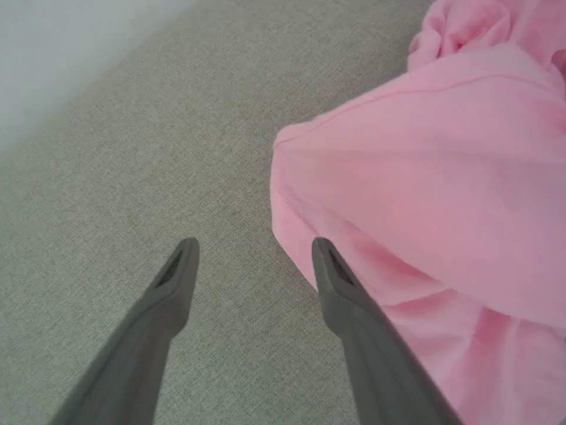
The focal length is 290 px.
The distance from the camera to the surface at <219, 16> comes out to 25.2 cm.
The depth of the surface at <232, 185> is 19.3 cm.
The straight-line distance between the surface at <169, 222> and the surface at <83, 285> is 6.9 cm.
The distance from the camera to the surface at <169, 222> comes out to 18.9 cm.
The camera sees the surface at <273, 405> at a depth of 15.5 cm.
